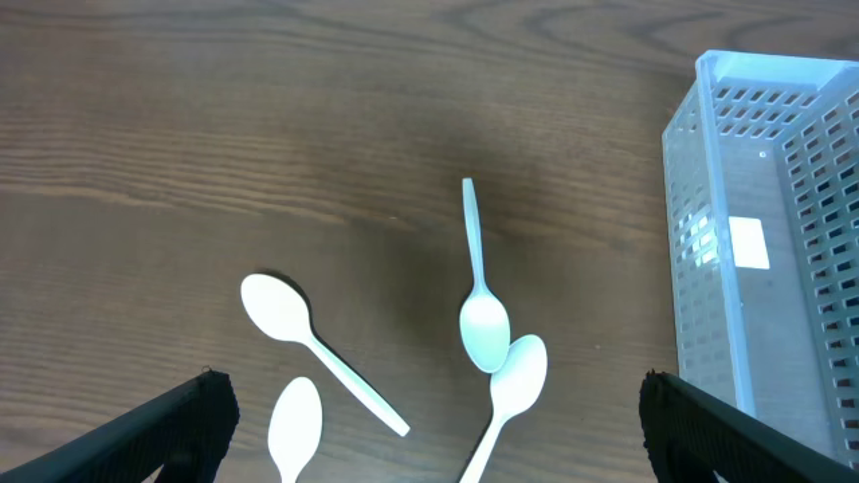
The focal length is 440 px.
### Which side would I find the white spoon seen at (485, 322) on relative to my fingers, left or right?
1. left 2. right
2

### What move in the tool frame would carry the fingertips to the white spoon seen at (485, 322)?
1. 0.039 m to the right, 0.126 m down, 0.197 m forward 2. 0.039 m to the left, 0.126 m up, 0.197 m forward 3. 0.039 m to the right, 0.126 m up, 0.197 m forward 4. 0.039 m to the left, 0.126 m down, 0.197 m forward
1

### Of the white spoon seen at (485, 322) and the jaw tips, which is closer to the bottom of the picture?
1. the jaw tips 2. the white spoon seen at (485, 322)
1

